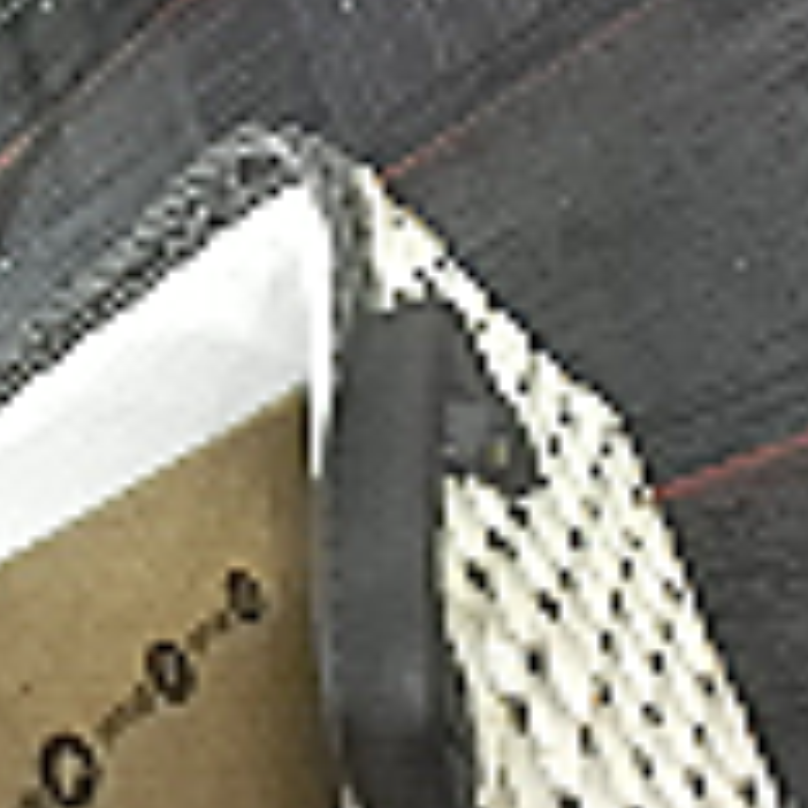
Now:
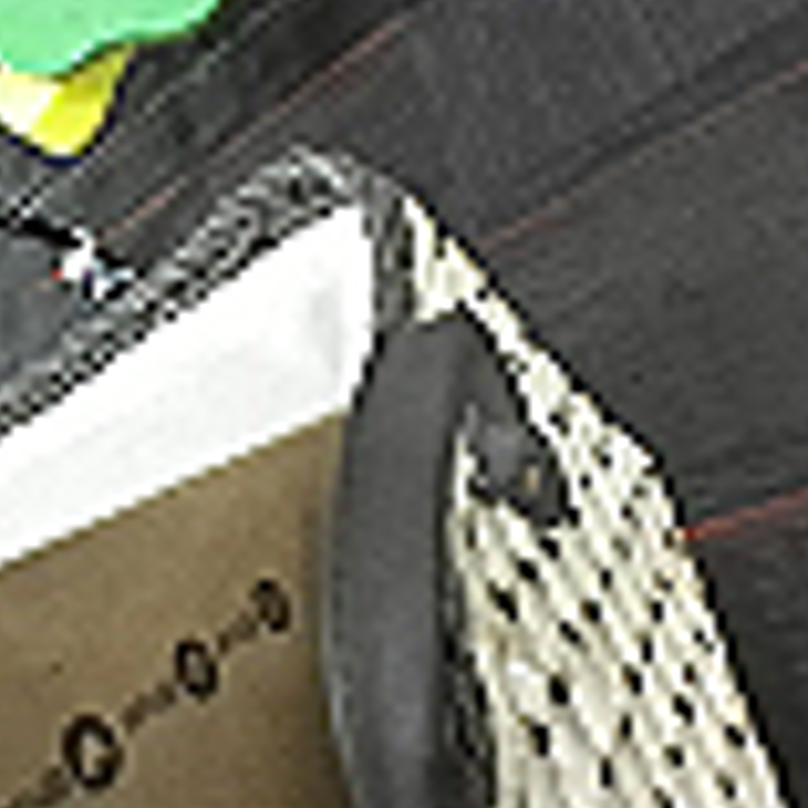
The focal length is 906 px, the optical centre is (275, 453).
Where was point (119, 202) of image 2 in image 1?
out of view
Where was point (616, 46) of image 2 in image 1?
out of view
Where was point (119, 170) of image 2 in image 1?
out of view
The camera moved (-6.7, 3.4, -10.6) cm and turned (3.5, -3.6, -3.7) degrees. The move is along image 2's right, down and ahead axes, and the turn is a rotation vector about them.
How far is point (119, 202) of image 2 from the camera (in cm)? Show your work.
Match in image 1: out of view, so can't triangulate
Depth by eye: about 123.8 cm
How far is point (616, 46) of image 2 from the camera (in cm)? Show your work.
Match in image 1: out of view, so can't triangulate
Depth by eye: about 82.8 cm
